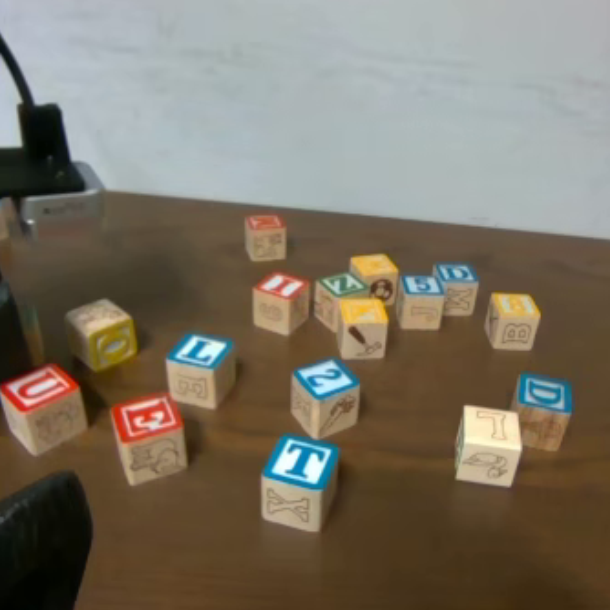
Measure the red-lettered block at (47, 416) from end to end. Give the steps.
Physical size: about 4.1 cm
Endpoints: (29, 372), (59, 443)
Apparent size = sqrt((59 - 29)^2 + (443 - 372)^2) = 77 px
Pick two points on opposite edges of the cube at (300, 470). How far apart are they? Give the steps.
Physical size: about 4.1 cm
Endpoints: (291, 526), (306, 439)
Apparent size = sqrt((306 - 291)^2 + (526 - 439)^2) = 88 px
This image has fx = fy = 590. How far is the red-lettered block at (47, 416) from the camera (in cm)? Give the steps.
Depth = focal length * physical size / apparent size = 590 * 4.1 / 77 = 31.4 cm
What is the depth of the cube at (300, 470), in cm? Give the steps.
Depth = focal length * physical size / apparent size = 590 * 4.1 / 88 = 27.5 cm
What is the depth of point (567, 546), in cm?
29.5
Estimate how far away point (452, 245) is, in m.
0.581
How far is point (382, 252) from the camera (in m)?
0.553
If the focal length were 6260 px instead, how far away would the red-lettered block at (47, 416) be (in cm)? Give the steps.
Depth = focal length * physical size / apparent size = 6260 * 4.1 / 77 = 333.3 cm
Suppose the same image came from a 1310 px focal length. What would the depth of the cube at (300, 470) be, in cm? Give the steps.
Depth = focal length * physical size / apparent size = 1310 * 4.1 / 88 = 61.0 cm
